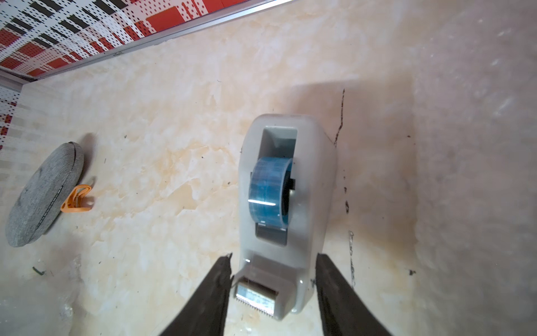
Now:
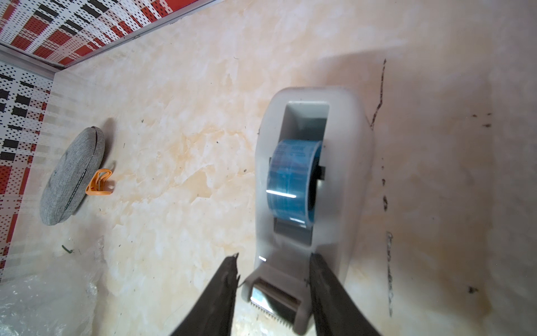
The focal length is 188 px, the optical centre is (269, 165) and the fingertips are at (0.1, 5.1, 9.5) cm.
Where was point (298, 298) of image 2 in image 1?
[276, 290]
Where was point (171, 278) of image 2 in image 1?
[156, 290]
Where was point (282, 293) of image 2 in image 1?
[262, 288]
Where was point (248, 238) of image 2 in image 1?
[233, 244]
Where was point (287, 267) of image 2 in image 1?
[267, 266]
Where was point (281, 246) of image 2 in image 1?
[262, 248]
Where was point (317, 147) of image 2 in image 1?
[288, 164]
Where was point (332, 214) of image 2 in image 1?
[303, 218]
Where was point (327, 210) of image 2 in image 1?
[298, 214]
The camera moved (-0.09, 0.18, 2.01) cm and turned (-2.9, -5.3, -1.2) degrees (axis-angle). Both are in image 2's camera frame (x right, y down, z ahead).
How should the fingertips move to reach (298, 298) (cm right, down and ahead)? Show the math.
Match in image 1: (276, 290)
Lens distortion: small
Without the rotation = (276, 290) rotated by (2.9, 5.3, 1.2) degrees = (291, 278)
Disparity in y = 278 - 298 = -20 px
Pixels from centre = 278 - 165 = 113 px
Depth = (focal length × move down - pixels from centre × move ahead) / disparity = (188 × 0.18 - 113 × 2.01) / (-20) = (33.84 - 227.13) / (-20) = -193.29 / (-20) = 9.7 cm
Right of the camera ≈ 1.5 cm
Down from the camera ≈ 6.4 cm
From the fingertips = (right, down, depth) - fingertips = (1.5, 6.4, 9.7) - (0.1, 5.1, 9.5) = (1.4, 1.3, 0.2) cm
If I closed now, would that point be between the fingertips? maybe
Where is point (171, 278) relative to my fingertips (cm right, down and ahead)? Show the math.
Match in image 1: (156, 290)
Lens distortion: small
Without the rotation = (156, 290) rotated by (2.9, 5.3, 1.2) degrees = (179, 269)
Disparity in y = 269 - 278 = -9 px, too small to triangulate
Estimated depth ≈ 18.8 cm
Right of the camera ≈ -9.9 cm
Down from the camera ≈ 10.6 cm
From the fingertips = (right, down, depth) - fingertips = (-9.9, 10.6, 18.8) - (0.1, 5.1, 9.5) = (-10.0, 5.5, 9.3) cm
If I closed now, would that point be between the fingertips? no
